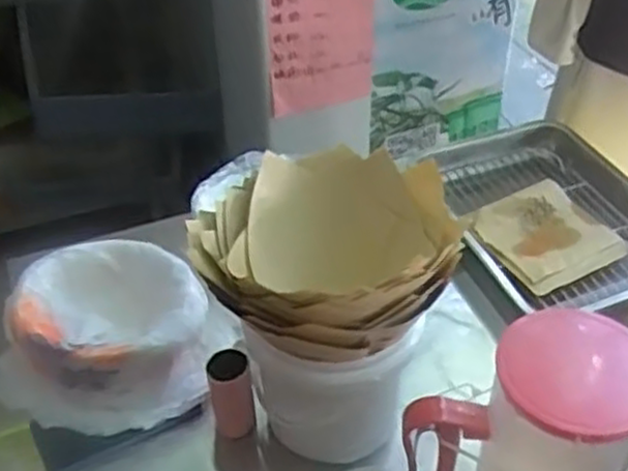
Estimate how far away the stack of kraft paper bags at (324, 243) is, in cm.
67.6
